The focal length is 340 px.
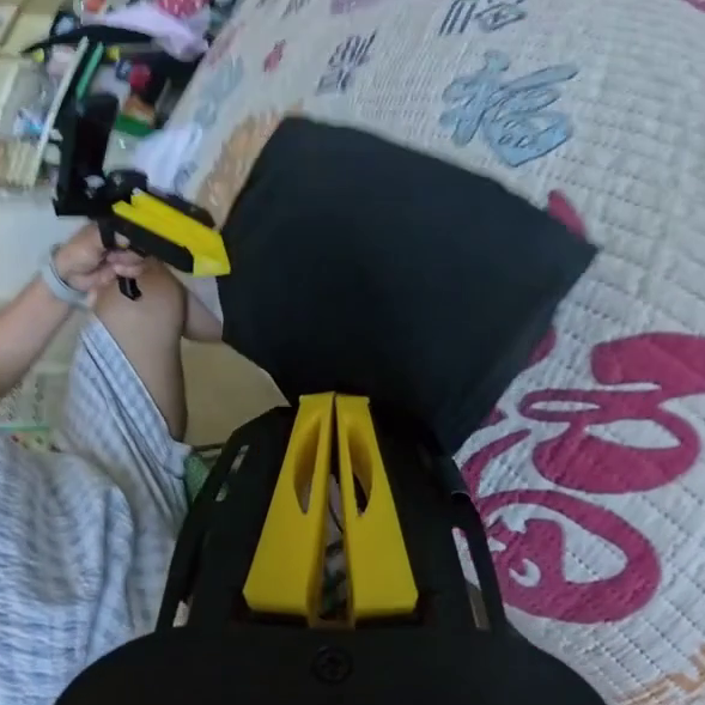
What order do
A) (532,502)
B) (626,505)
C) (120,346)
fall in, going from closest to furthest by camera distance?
(626,505), (532,502), (120,346)

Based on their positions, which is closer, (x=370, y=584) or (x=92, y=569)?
(x=370, y=584)

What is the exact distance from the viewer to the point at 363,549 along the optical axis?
6.3cm

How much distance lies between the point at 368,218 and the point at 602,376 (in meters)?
0.134

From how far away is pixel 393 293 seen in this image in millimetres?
162

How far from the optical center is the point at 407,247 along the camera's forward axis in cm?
16.0

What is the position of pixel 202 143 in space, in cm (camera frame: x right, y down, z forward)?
(-19.7, -29.2, 39.2)

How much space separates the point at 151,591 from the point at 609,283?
345 millimetres

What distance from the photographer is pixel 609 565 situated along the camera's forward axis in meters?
0.095

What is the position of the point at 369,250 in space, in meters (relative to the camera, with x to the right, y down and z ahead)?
(0.009, -0.053, 0.172)

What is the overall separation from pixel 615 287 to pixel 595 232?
0.081 feet

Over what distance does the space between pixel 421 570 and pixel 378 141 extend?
211 mm

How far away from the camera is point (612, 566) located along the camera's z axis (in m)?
0.094

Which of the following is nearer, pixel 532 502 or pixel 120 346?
pixel 532 502

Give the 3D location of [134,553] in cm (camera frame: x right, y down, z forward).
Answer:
(-17.6, 15.4, 20.1)

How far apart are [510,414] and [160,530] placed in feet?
0.958

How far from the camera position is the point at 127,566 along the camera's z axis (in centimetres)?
18.2

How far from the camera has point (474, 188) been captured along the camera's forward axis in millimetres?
149

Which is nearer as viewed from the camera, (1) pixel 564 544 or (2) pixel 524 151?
(1) pixel 564 544

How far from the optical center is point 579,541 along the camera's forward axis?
106mm

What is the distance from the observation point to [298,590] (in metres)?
0.053

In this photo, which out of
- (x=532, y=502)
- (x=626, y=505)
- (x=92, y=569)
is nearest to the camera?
(x=626, y=505)

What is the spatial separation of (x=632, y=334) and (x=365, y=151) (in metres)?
0.168
